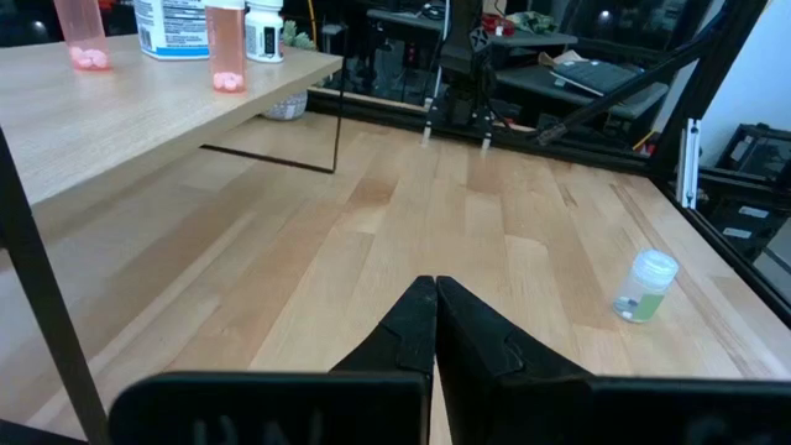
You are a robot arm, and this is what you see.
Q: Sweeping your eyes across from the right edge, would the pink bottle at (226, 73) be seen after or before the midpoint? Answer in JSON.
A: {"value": "after"}
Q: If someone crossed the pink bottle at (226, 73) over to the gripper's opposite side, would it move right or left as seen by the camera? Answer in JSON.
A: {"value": "right"}
